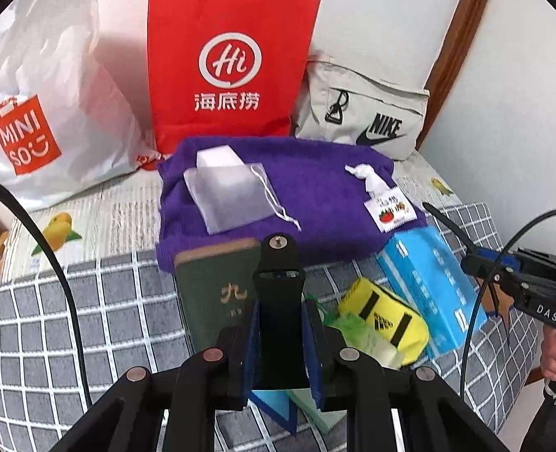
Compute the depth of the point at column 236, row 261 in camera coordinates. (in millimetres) 205 millimetres
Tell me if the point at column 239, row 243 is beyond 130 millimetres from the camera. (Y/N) Y
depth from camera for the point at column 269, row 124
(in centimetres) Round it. 39 centimetres
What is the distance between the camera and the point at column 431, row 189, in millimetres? 473 millimetres
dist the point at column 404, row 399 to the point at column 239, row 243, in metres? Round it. 0.18 metres
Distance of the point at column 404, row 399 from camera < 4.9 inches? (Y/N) Y
